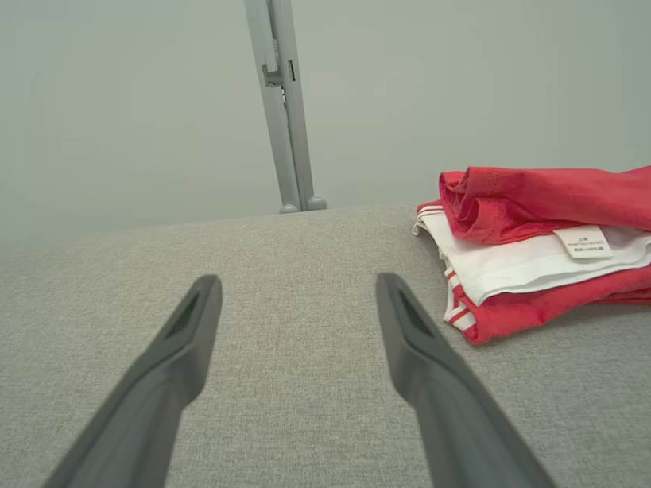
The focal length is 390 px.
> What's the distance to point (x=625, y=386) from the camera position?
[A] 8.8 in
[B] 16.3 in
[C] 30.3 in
[A]
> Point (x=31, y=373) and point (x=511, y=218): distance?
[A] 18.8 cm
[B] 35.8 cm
[B]
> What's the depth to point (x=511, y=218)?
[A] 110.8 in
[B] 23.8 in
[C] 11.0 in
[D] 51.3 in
[C]
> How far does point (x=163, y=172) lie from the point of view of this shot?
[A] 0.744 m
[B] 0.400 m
[A]
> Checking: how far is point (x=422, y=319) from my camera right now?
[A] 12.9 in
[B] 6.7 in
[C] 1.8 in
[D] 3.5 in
[D]
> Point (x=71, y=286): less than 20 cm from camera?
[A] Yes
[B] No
[B]
